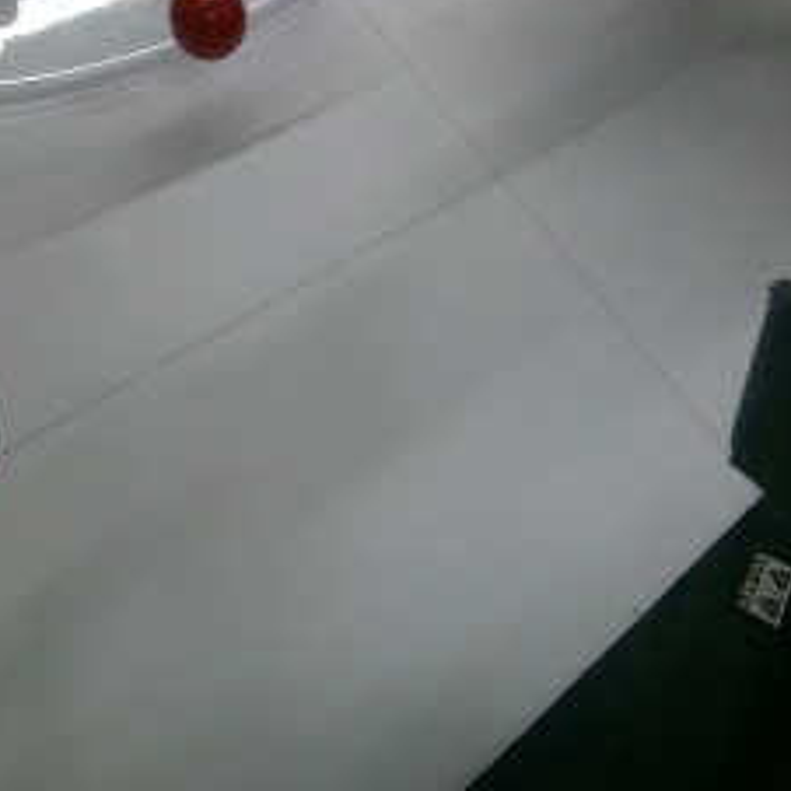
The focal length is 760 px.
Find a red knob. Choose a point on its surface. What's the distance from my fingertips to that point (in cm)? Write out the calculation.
Where the fingertips would meet: at (345, 338), depth ≈ 10.8 cm
Red knob: at (211, 15), depth ≈ 16.2 cm
Forward = object depth - fingertip depth = 16.2 - 10.8 = 5.4 cm
Right of the fingertips ≈ -2.6 cm
Down from the fingertips ≈ -7.2 cm
Distance = √(forward² + right² + down²) = √(5.4² + (-2.6)² + (-7.2)²) = 9.4 cm
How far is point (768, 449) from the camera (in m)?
0.08
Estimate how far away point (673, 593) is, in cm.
17.5
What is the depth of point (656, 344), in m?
0.20
